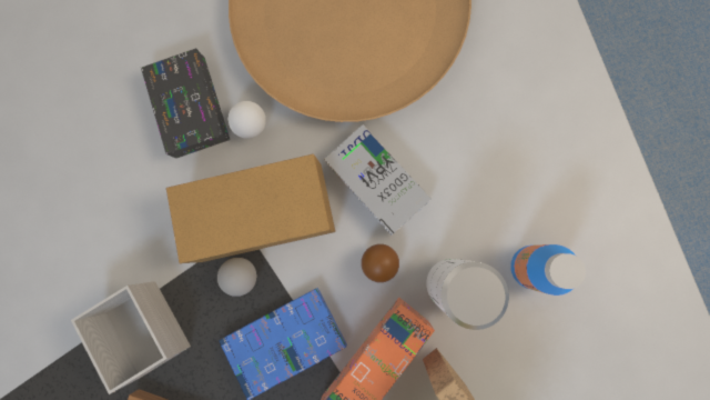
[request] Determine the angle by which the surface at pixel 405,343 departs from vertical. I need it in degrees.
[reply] ~90°
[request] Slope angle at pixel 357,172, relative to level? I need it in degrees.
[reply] ~0°
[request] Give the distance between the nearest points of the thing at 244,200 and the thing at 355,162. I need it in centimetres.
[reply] ~0.6 centimetres
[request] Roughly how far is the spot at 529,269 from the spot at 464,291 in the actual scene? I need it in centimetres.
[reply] ~10.0 centimetres
